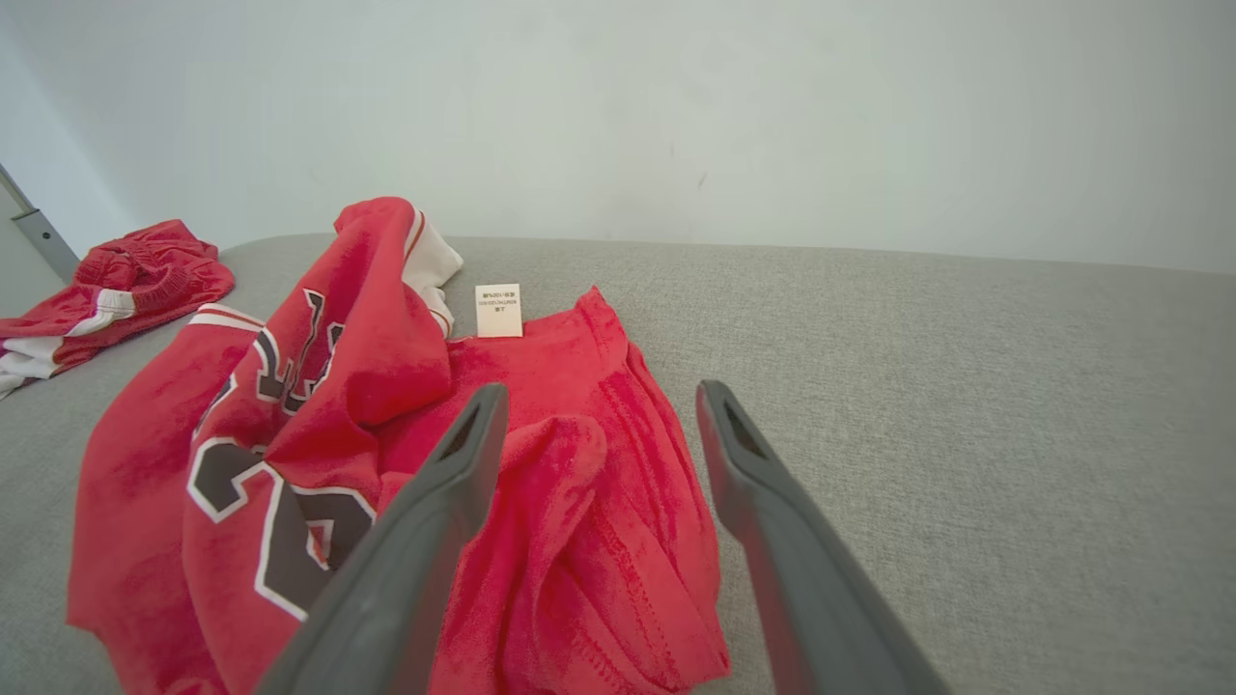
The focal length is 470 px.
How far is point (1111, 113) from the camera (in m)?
0.392
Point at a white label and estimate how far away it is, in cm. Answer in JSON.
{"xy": [499, 315], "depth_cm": 28.1}
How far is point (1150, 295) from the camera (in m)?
0.281
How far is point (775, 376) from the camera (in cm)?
24.3
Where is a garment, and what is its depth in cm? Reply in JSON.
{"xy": [148, 276], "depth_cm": 38.0}
